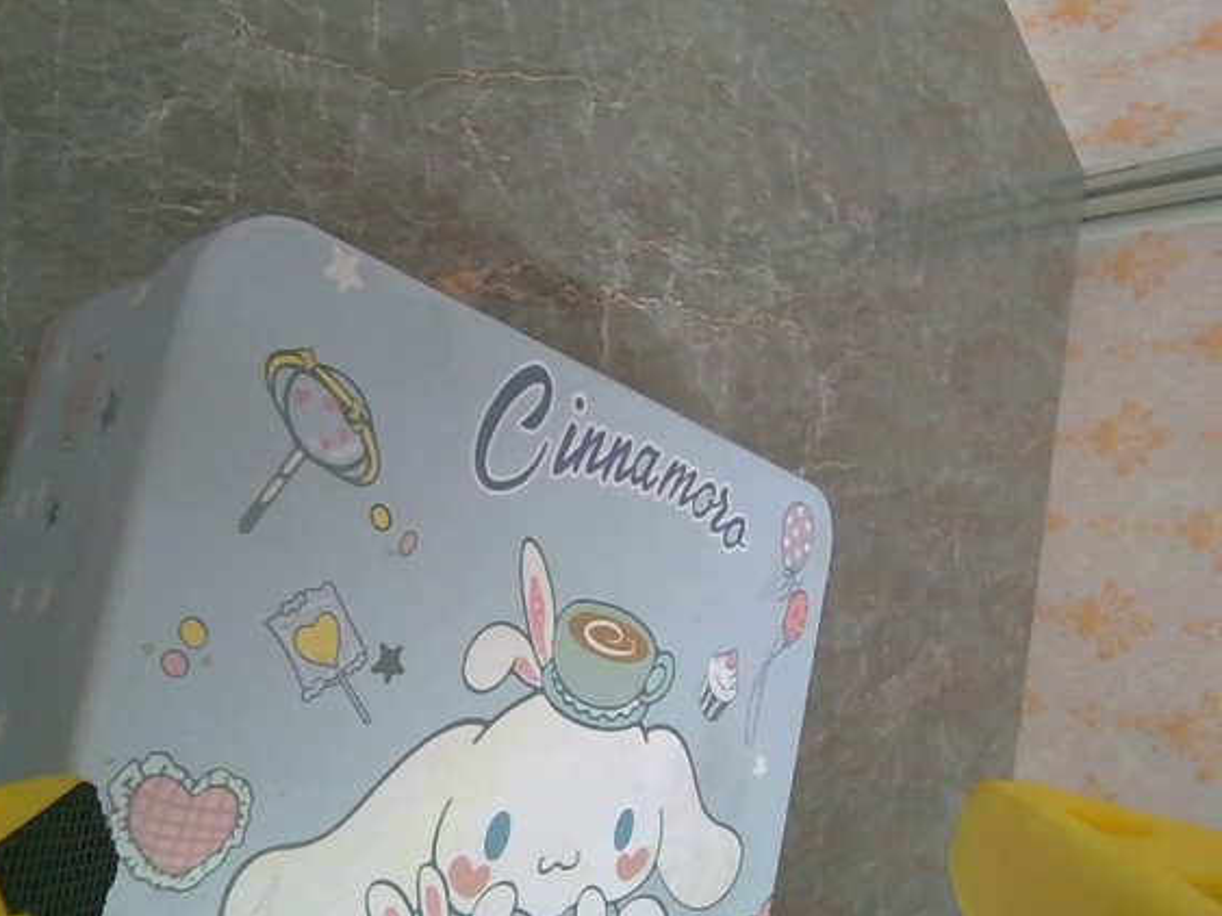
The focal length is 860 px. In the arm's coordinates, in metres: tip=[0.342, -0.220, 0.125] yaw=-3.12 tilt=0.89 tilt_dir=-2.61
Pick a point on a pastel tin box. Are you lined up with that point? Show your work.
Pastel tin box: at (413, 637)
Spot straight below the gripper: (335, 741)
Error right in the picture ≈ 0.014 m
Error up in the picture ≈ 0.013 m
Picture right, in the arm's axes = (cos(yaw), sin(yaw)) = (cos(-3.12), sin(-3.12)) = (-1.000, -0.022)
Picture up, in the arm's axes = (-sin(yaw), cos(yaw)) = (0.022, -1.000)
Move = error right × picture right + error up × picture up = 0.014 × (-1.000, -0.022) + 0.013 × (0.022, -1.000) = (-0.014, -0.013) m
New position = tip + move = (0.342, -0.220) + (-0.014, -0.013) = (0.328, -0.233) m
Distance to move = √((-0.014)² + (-0.013)²) = 0.019 m
Lined up (within 0.02 m)? 0.019 < 0.02, so yes
